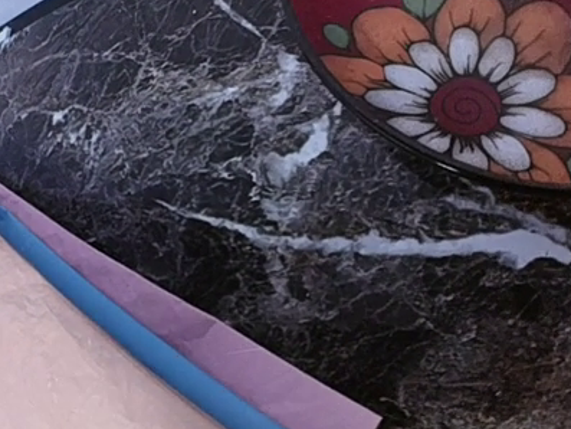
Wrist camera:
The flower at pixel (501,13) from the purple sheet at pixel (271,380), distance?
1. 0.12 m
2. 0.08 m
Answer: 1
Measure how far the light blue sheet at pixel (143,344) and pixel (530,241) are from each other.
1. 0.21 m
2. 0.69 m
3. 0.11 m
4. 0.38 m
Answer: 3
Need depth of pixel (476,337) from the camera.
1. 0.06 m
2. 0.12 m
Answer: 2
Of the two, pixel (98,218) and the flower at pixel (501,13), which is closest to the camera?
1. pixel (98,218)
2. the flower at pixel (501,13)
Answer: 2
